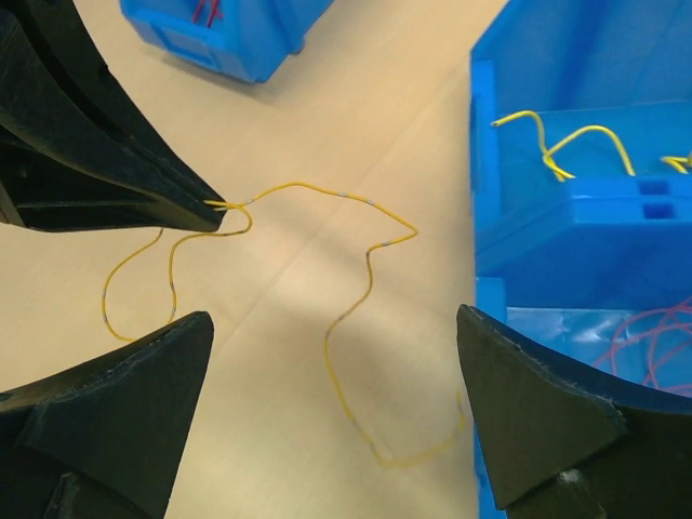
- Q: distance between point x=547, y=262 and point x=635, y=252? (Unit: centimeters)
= 3.5
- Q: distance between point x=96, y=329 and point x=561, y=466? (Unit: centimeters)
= 34.8
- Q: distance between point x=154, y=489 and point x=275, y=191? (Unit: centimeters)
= 26.8
